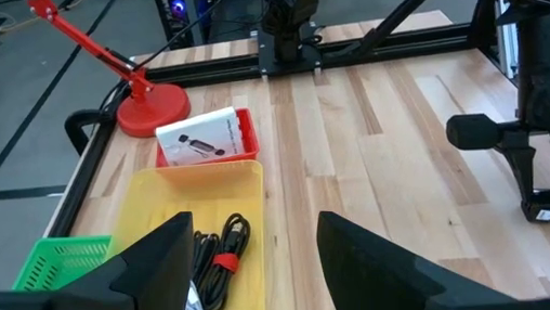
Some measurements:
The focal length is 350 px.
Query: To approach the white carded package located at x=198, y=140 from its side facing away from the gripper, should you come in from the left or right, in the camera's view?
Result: Left
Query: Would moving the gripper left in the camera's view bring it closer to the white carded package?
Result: Yes
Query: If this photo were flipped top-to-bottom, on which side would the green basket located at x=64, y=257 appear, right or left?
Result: Left
